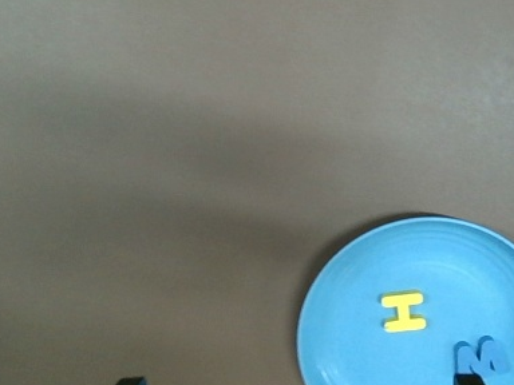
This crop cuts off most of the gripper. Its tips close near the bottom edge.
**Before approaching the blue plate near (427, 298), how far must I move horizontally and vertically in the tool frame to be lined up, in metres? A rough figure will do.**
right 0.08, down 0.05

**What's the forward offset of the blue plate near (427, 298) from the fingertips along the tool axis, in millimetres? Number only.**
232

